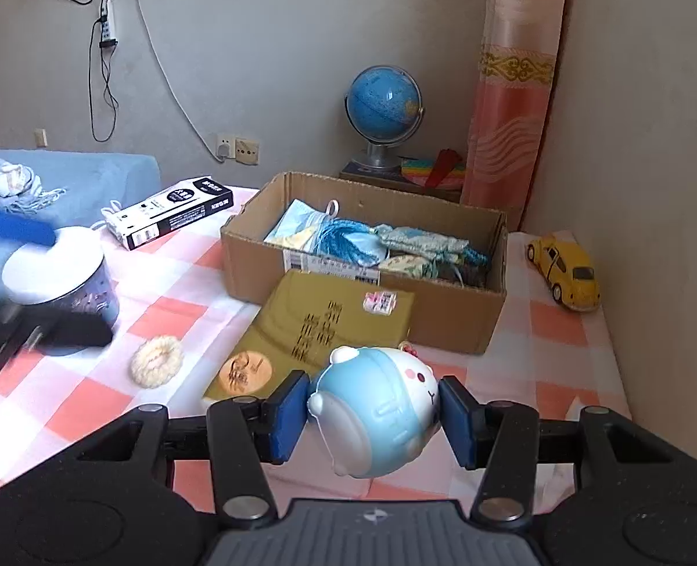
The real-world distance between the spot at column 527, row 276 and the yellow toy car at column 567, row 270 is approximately 52 mm.
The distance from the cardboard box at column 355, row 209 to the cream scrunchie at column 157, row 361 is 243 mm.
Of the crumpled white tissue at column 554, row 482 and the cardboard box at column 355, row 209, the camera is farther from the cardboard box.
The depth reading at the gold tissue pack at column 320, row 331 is 259 mm.
